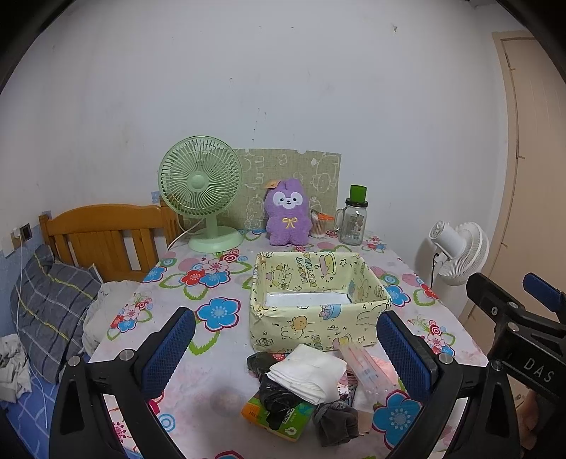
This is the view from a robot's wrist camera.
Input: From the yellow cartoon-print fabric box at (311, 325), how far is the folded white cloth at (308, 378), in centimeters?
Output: 8.0 cm.
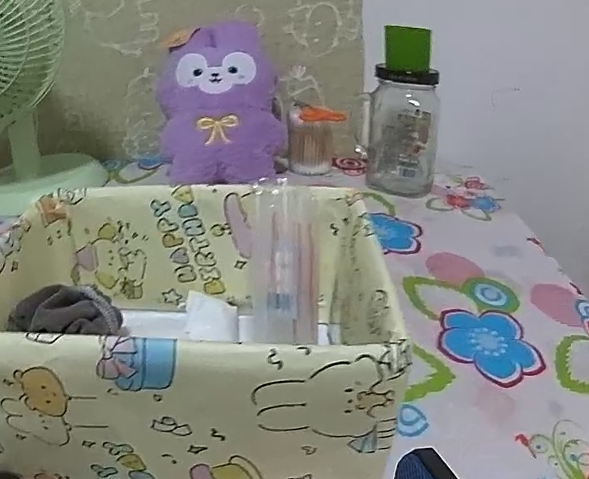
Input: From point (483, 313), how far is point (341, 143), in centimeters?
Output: 30.7 cm.
